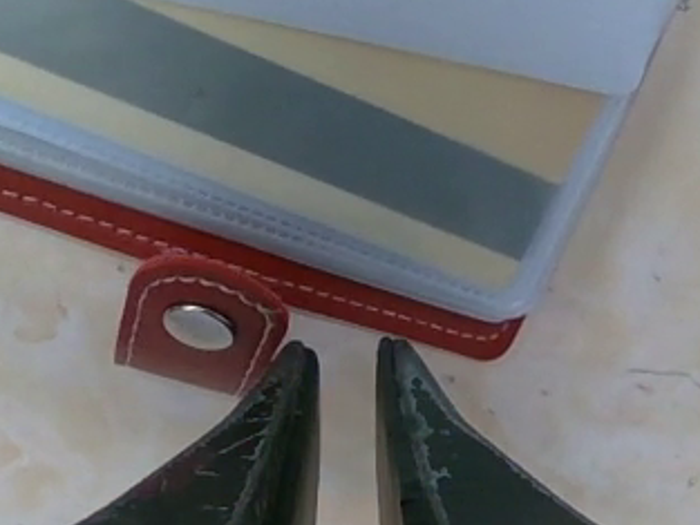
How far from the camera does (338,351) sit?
0.547 feet

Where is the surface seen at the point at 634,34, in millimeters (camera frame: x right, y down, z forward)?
(40, -32, 135)

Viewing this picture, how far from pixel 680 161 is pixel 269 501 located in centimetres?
10.1

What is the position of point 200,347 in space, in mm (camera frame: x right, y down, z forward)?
(-24, 14, 158)

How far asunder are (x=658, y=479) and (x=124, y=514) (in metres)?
0.128

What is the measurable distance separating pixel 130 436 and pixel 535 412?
0.235 ft

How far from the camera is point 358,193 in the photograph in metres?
0.145

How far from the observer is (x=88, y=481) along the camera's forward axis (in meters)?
0.172

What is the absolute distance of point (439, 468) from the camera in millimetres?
96

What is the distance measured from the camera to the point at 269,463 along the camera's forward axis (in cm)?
9.7

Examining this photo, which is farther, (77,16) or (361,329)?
(361,329)

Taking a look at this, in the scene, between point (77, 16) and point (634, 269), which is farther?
point (634, 269)

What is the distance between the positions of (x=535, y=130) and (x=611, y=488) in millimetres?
79

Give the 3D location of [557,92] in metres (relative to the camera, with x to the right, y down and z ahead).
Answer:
(0.030, -0.024, 0.138)

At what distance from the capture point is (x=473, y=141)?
14.0cm

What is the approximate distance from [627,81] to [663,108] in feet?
0.069

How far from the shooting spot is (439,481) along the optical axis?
0.303ft

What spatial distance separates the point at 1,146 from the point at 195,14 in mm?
36

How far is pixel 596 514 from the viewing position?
7.30 inches

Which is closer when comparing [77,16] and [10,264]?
[77,16]

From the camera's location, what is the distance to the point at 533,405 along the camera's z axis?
17.4 centimetres
